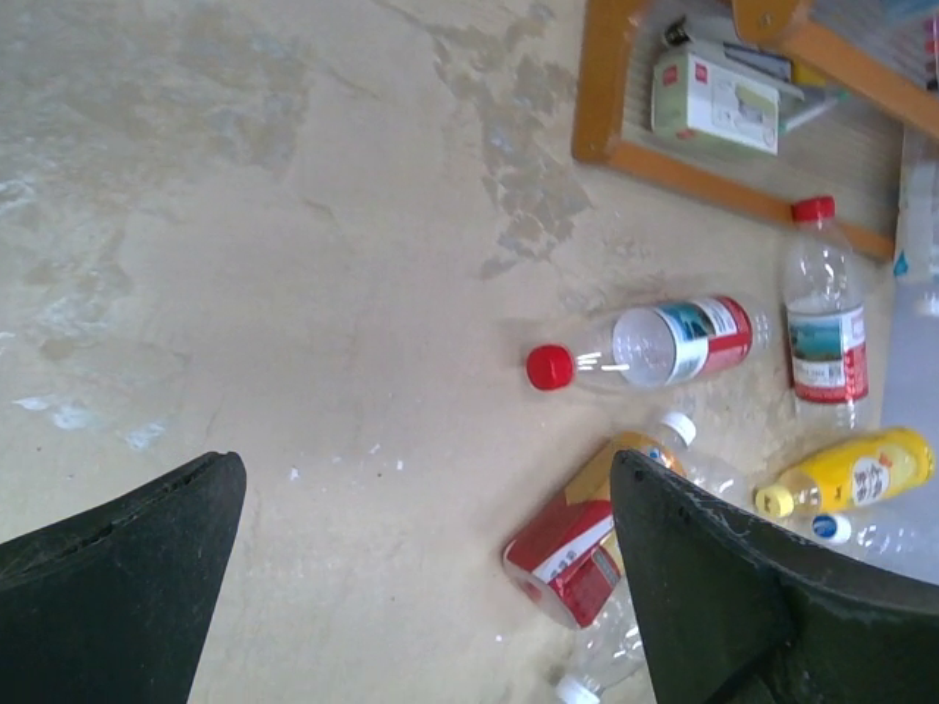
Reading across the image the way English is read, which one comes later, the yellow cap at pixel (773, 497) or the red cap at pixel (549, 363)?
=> the yellow cap
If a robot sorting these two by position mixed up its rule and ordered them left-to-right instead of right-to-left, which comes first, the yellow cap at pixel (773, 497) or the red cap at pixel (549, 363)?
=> the red cap
